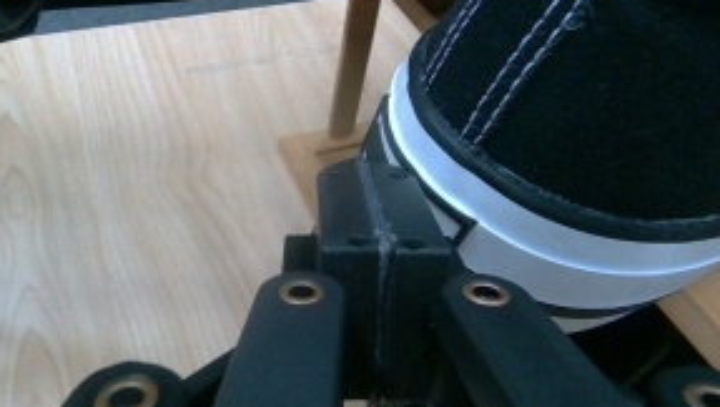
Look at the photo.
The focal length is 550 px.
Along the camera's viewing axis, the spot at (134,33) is 0.459 metres out.
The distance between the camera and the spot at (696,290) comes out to 0.138 metres.
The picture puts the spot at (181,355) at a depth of 0.292 metres.
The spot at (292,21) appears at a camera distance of 0.509 metres.
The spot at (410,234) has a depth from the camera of 0.086 metres.
